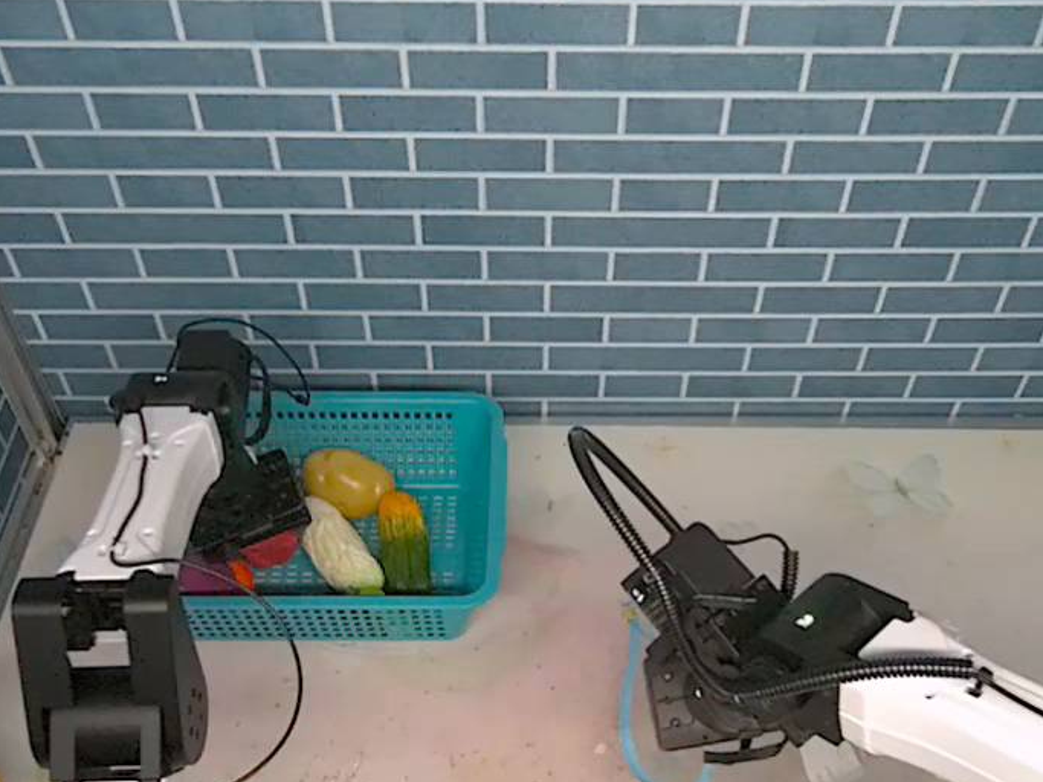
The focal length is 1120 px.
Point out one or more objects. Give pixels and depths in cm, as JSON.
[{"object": "orange green toy corn", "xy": [400, 532], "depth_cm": 107.4}, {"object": "white toy daikon", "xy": [342, 561], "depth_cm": 106.4}, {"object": "teal plastic basket", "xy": [449, 451], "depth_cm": 114.4}]
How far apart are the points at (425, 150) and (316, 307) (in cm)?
21.7
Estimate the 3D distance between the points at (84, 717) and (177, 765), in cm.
6.2
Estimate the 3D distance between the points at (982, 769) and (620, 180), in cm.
67.3
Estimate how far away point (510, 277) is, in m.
1.118
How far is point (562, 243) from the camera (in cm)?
109.3
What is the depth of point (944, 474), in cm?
121.1
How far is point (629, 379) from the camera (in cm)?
122.8
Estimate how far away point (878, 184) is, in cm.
104.0
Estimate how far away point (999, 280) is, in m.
1.128
